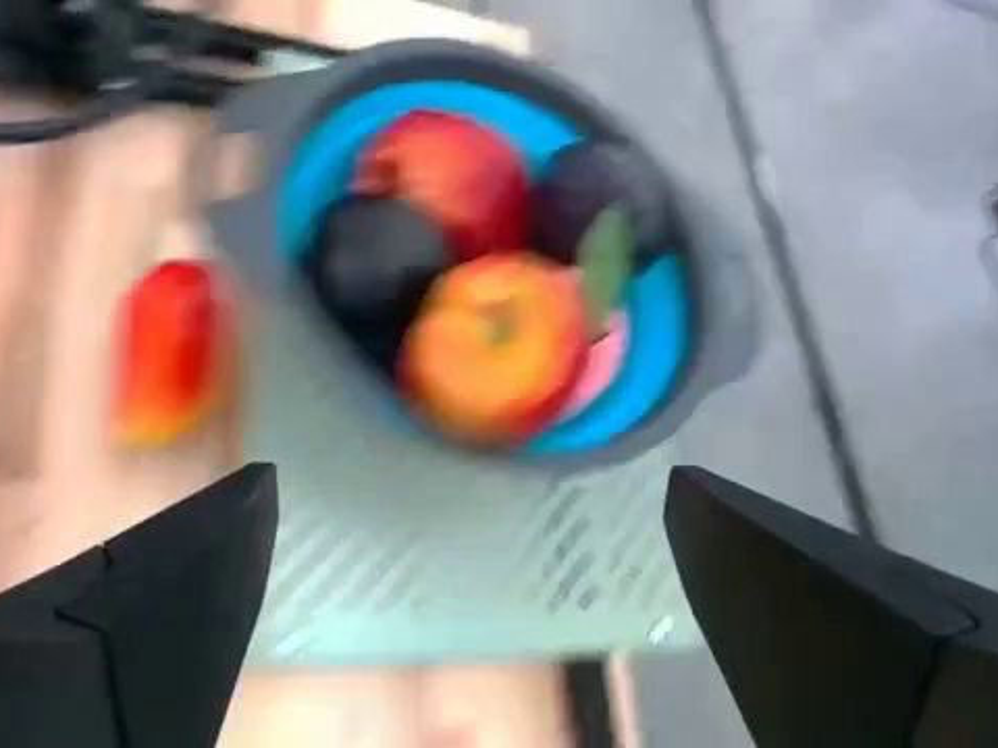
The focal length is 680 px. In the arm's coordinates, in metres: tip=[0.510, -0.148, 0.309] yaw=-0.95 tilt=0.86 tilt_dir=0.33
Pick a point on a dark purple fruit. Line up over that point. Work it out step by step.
Dark purple fruit: at (601, 175)
Where the gripper would land: (287, 618)
Error right in the image ≈ 0.099 m
Error up in the image ≈ 0.168 m
Image right, in the arm's axes = (cos(yaw), sin(yaw)) = (cos(-0.95), sin(-0.95)) = (0.582, -0.813)
Image up, in the arm's axes = (-sin(yaw), cos(yaw)) = (0.813, 0.582)
Move = error right × image right + error up × image up = 0.099 × (0.582, -0.813) + 0.168 × (0.813, 0.582) = (0.194, 0.017) m
Goal = tip + move = (0.510, -0.148) + (0.194, 0.017) = (0.704, -0.131) m
Distance to move = √(0.194² + 0.017²) = 0.195 m
Lined up already (within 0.02 m)? 0.195 ≥ 0.02, so no
